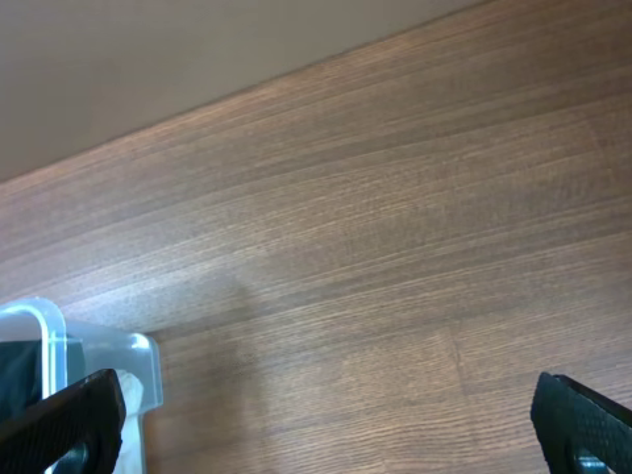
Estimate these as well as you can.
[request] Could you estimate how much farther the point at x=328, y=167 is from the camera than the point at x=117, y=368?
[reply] approximately 2.1 in
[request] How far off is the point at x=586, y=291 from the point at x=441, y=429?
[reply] approximately 6.3 in
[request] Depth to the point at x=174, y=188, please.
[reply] approximately 17.4 in
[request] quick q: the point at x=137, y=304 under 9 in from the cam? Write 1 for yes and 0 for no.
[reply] 0
